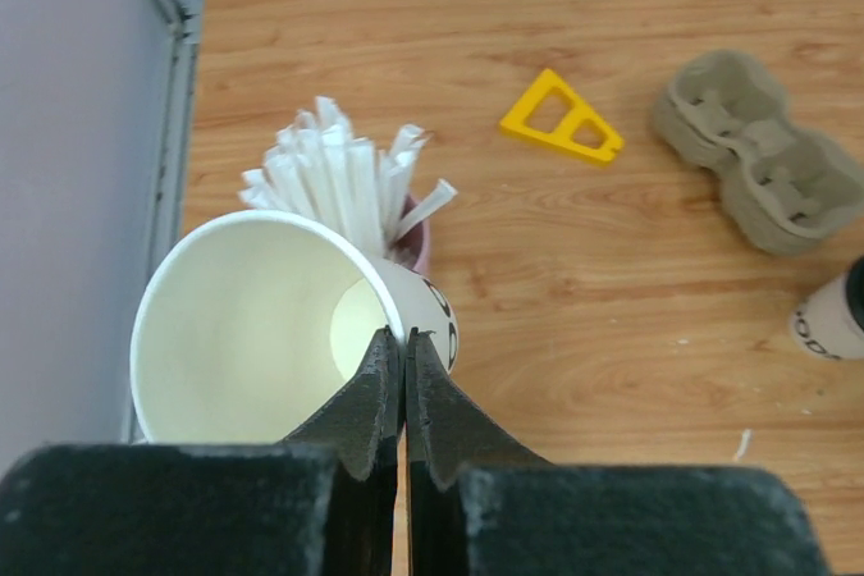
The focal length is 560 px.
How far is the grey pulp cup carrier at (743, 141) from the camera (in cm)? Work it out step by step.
Real span ~ 20.7 cm
Endpoints: (676, 73), (833, 232)
Span in pixels = sqrt((833 - 676)**2 + (232 - 73)**2) = 223 px
Distance from the camera = focal length * real span / span in pixels = 560 * 20.7 / 223 = 52.0 cm
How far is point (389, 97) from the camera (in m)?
0.65
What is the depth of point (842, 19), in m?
0.66
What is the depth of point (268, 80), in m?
0.67
